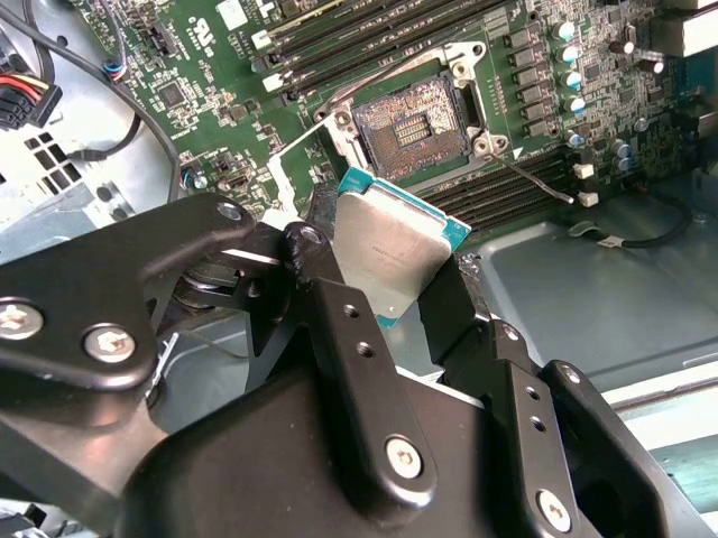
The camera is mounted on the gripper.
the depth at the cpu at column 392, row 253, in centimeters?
14.7

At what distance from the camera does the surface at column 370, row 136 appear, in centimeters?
26.4

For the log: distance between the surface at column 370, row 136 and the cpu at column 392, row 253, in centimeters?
13.8

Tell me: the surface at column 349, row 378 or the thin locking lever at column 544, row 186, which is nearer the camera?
surface at column 349, row 378

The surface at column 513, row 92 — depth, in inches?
10.0

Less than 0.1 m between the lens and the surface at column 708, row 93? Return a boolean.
False

